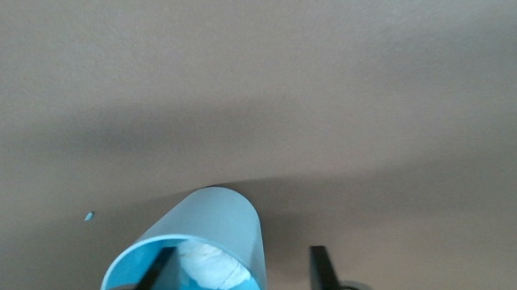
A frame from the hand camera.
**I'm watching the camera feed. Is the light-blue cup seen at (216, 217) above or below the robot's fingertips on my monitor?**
above

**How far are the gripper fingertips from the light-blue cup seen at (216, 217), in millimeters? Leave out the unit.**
24

